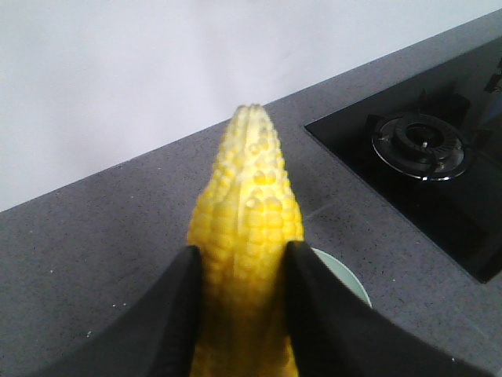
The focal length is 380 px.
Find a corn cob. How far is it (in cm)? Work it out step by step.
Pixel: (246, 216)
Opposite edges: (187, 241), (288, 241)
Size in the image = 288 - 187 = 101 px
Physical size ≈ 3.1 cm
Depth = focal length * physical size / size in the image = 380 * 3.1 / 101 = 11.7 cm
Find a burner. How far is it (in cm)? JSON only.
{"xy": [420, 145], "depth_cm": 69.9}
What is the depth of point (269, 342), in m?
0.112
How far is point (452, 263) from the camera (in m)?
0.573
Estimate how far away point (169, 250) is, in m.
0.590
